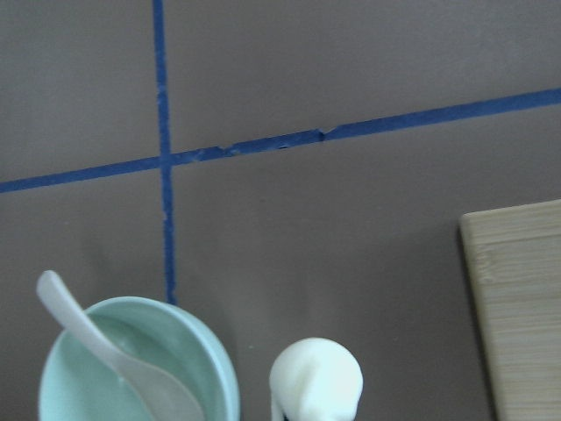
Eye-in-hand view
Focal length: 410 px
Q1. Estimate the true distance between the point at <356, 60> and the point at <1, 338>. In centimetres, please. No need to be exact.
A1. 38 centimetres

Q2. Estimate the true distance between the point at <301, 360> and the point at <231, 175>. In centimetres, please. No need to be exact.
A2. 16 centimetres

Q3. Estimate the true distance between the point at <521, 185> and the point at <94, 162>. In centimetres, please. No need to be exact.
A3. 33 centimetres

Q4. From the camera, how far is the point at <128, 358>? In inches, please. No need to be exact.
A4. 11 inches

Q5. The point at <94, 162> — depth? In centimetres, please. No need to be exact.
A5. 35 centimetres

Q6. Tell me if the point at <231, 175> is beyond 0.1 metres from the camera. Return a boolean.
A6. True

